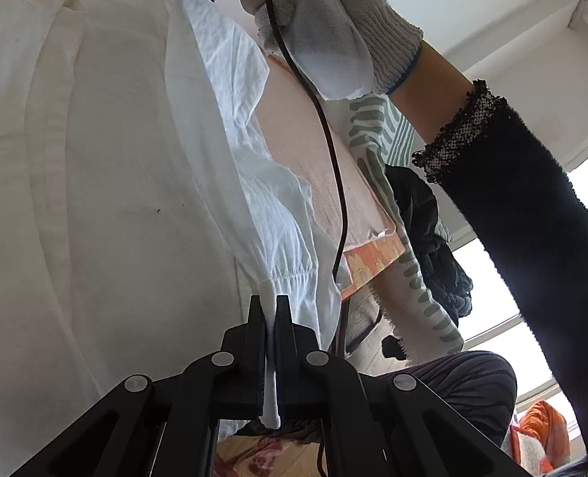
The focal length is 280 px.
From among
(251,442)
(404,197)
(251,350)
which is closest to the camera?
(251,350)

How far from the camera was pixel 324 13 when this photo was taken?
0.13 metres

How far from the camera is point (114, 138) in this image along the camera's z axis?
0.417 feet

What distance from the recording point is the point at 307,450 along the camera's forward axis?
0.58 m

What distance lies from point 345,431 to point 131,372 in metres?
0.08

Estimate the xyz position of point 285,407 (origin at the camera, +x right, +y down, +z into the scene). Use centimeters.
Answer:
(-0.1, 4.5, 6.4)

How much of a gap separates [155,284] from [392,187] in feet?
2.44

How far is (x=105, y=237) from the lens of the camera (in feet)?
0.34

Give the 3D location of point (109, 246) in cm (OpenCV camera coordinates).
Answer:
(-8.0, 0.4, 10.3)

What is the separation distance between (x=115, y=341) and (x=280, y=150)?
0.932 feet

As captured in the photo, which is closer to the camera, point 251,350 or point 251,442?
point 251,350

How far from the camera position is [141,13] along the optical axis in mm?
202

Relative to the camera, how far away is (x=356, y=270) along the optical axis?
0.32 metres

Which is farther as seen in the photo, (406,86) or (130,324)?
(406,86)

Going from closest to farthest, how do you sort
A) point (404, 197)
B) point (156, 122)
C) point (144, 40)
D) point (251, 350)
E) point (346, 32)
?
point (251, 350) → point (346, 32) → point (156, 122) → point (144, 40) → point (404, 197)

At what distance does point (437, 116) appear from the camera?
0.16 meters

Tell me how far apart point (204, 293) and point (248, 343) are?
0.06 meters

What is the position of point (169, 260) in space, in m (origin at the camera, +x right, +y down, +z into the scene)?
(-0.060, 0.011, 0.126)

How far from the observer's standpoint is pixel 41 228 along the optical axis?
0.256ft

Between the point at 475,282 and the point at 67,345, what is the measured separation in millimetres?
1967

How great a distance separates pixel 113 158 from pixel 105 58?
0.348 feet

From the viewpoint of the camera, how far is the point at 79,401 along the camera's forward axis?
62 mm

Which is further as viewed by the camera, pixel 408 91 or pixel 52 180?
pixel 408 91
